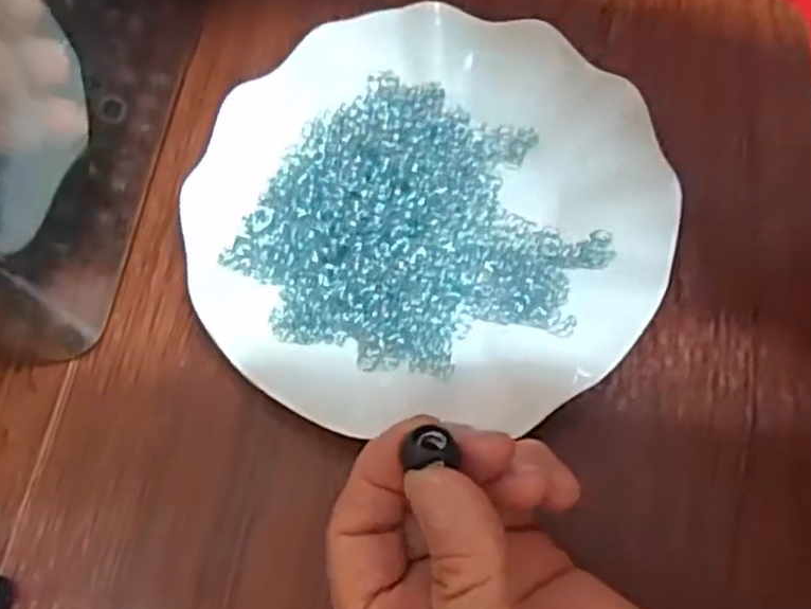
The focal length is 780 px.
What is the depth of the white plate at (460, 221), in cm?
30.4
